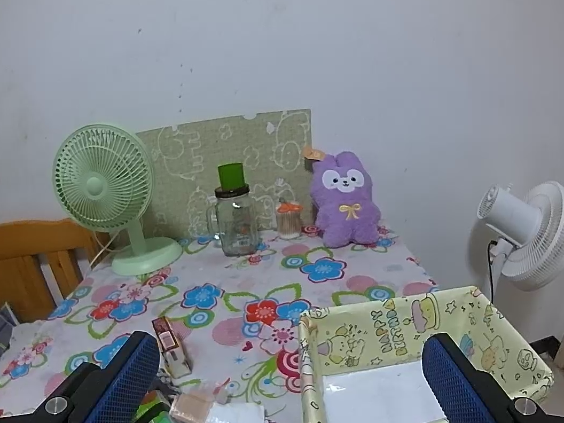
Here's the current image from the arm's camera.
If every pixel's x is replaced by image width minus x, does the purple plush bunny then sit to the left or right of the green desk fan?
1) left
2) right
1)
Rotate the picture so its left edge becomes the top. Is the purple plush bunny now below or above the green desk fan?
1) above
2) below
2)
